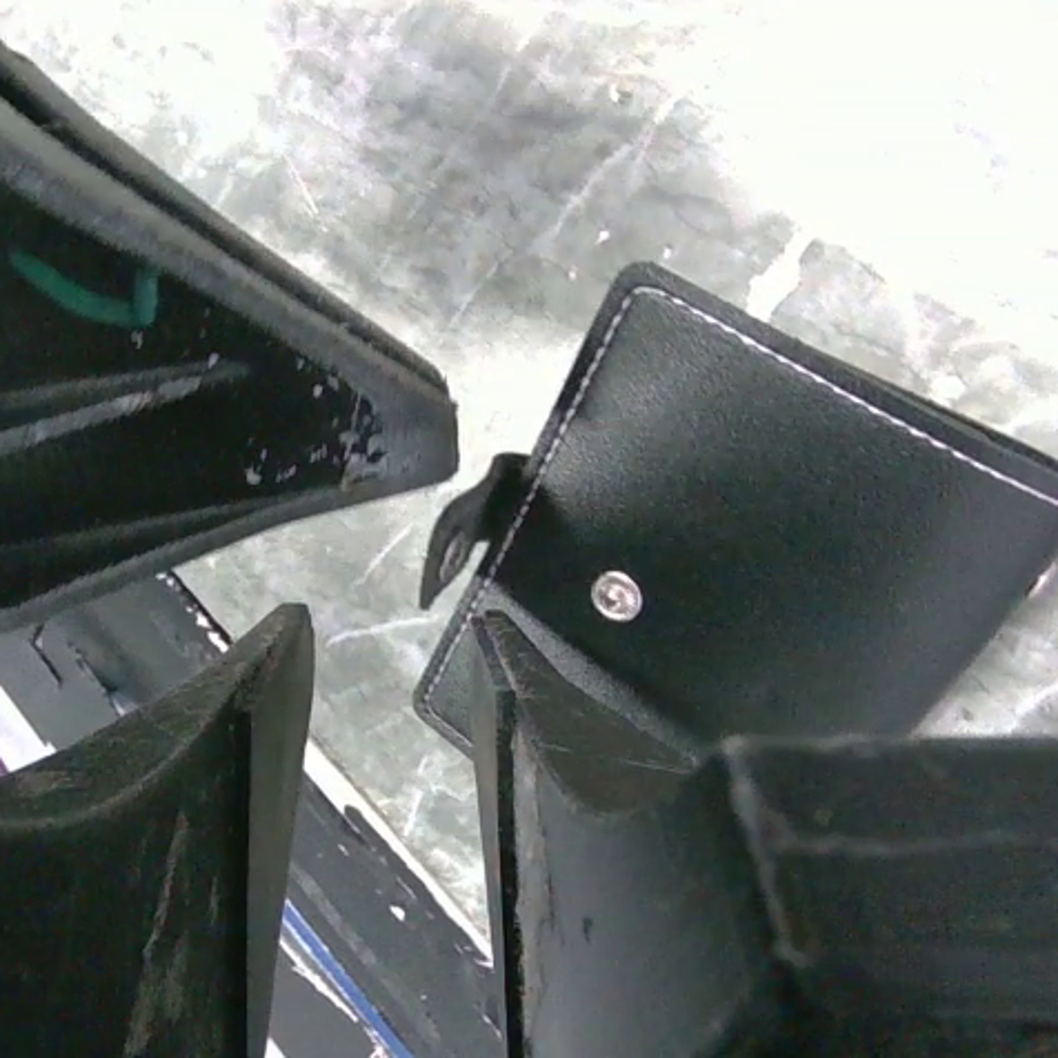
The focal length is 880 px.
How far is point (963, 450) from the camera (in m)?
0.122
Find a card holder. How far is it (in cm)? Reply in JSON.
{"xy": [750, 534], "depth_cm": 14.0}
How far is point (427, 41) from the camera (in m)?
0.179
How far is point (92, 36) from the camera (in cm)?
24.2
